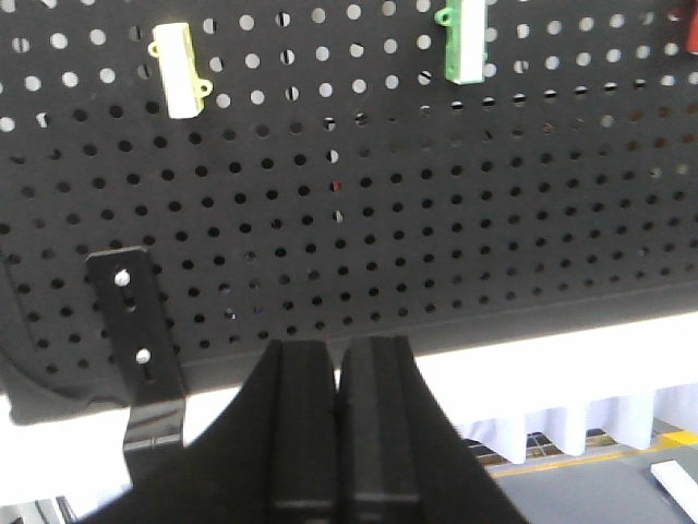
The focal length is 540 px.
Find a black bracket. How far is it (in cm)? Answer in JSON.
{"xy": [141, 329], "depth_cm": 27.8}
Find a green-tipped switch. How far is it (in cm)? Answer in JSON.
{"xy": [466, 40], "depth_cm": 24.1}
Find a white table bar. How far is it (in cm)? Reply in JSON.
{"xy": [568, 361], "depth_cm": 31.3}
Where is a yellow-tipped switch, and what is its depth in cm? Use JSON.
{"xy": [180, 71], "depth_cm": 22.9}
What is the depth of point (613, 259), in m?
0.318
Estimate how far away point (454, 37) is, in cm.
24.7
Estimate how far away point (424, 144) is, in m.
0.279
